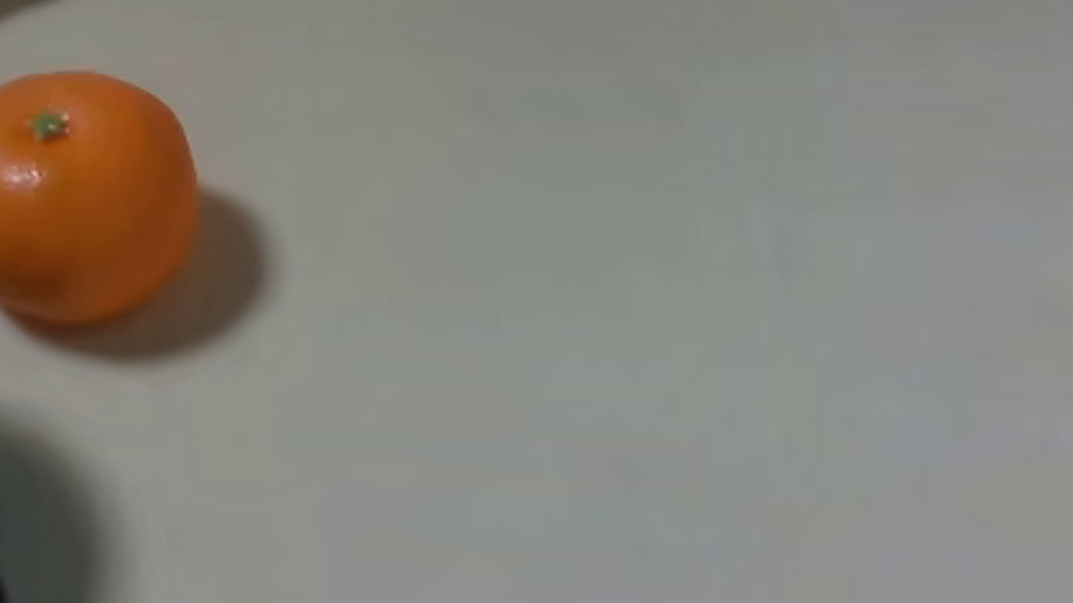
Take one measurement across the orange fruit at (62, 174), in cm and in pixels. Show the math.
Actual size ≈ 7.3 cm
Opposite edges: (62, 72), (62, 323)
Size in pixels = 323 − 72 = 251 px
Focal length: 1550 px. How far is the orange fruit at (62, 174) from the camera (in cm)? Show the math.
Distance = focal length × actual size / size in pixels = 1550 × 7.3 / 251 = 45.1 cm
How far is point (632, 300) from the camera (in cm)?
49.3
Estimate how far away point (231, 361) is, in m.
0.47
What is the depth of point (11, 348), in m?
0.46
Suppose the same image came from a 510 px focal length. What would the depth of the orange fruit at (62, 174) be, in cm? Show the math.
Distance = focal length × actual size / size in pixels = 510 × 7.3 / 251 = 14.8 cm
